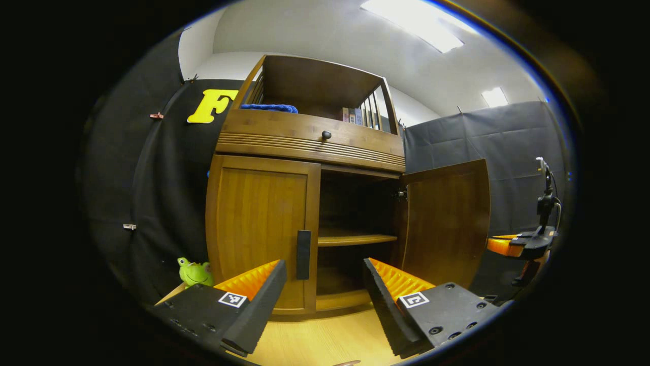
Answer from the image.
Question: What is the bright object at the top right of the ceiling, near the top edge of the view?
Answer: A ceiling light.

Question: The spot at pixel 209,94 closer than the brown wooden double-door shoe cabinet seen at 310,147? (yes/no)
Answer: No.

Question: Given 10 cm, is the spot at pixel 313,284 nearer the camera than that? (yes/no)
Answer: No.

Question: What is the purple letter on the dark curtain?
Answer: It's an F, but it's yellow.

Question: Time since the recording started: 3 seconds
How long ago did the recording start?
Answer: The recording started 3 seconds ago.

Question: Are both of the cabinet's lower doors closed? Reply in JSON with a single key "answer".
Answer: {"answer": "no"}

